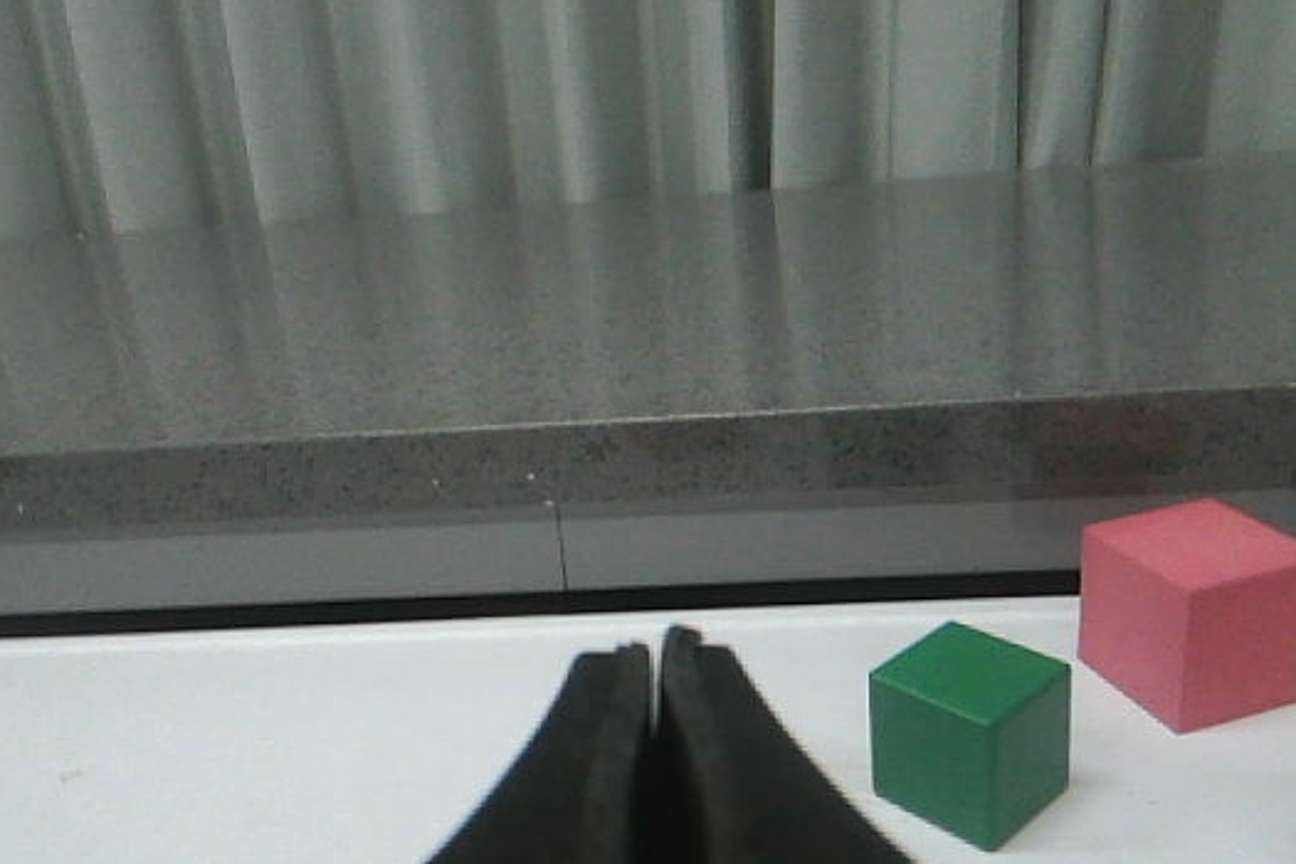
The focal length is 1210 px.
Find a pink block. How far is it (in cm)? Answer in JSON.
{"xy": [1200, 598], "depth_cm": 43.5}
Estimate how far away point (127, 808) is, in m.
0.470
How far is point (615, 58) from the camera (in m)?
1.134
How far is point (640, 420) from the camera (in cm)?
54.1
